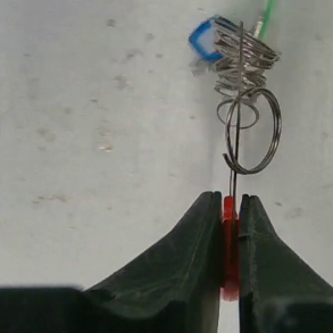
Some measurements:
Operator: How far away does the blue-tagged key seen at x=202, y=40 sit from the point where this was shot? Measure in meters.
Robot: Roughly 0.273 m from the viewpoint.
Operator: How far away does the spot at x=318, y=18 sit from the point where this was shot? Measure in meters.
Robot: Roughly 0.260 m from the viewpoint.
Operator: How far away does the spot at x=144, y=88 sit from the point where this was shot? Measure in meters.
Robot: Roughly 0.286 m from the viewpoint.
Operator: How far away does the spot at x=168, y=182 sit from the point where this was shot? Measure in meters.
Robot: Roughly 0.300 m from the viewpoint.
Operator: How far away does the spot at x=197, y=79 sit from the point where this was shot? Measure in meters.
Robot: Roughly 0.280 m from the viewpoint.
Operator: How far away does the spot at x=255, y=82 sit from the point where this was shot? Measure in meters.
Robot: Roughly 0.262 m from the viewpoint.
